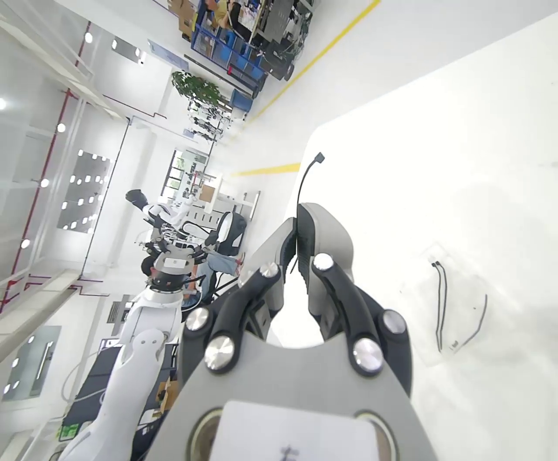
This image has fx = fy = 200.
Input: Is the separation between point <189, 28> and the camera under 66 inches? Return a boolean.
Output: False
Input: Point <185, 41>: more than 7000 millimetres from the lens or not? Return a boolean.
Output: False
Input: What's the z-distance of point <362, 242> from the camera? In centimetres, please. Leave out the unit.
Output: 35.1
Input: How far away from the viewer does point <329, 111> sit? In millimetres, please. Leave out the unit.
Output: 1838
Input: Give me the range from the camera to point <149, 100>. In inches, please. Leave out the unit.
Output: 206.8
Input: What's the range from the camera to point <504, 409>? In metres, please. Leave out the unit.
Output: 0.171
